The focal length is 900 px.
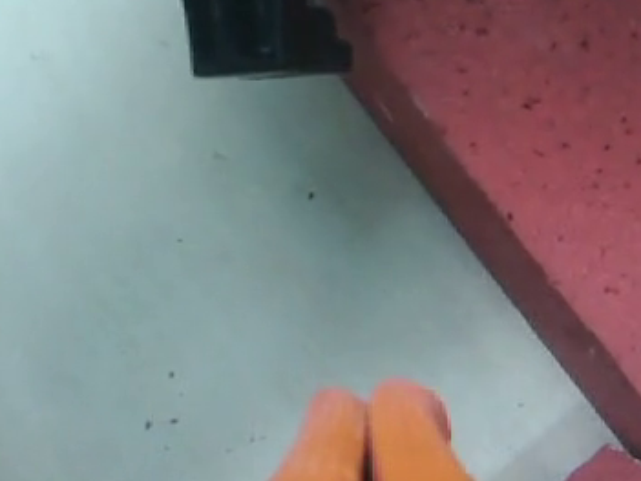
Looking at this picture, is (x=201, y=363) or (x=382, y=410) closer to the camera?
(x=382, y=410)

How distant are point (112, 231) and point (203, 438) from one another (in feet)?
0.17

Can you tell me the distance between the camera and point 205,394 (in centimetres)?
20.7

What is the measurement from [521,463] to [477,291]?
0.04 metres

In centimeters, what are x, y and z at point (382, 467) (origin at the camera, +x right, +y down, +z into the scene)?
(0.7, 2.4, 9.4)

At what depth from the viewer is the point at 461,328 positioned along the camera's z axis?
0.688 feet

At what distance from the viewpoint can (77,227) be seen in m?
0.20

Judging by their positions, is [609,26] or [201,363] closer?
[609,26]

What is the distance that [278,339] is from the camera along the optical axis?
0.21 meters

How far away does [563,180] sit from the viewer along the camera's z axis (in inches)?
6.40

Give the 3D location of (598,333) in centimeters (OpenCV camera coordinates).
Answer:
(5.1, 1.7, 16.3)

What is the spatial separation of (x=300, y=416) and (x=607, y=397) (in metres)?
0.07

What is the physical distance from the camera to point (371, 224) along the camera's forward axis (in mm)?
208

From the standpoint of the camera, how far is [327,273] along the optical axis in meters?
0.21

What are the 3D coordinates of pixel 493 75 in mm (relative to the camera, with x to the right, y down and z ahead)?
(32, -30, 162)

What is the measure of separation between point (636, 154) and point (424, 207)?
0.06 metres

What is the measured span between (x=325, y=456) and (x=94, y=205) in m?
0.12

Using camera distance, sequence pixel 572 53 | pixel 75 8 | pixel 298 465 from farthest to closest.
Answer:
1. pixel 75 8
2. pixel 572 53
3. pixel 298 465

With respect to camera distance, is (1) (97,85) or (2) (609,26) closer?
(2) (609,26)

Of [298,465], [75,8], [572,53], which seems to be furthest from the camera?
[75,8]

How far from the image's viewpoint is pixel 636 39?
163 millimetres

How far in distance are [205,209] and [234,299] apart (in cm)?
2.1

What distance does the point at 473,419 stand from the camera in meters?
0.21
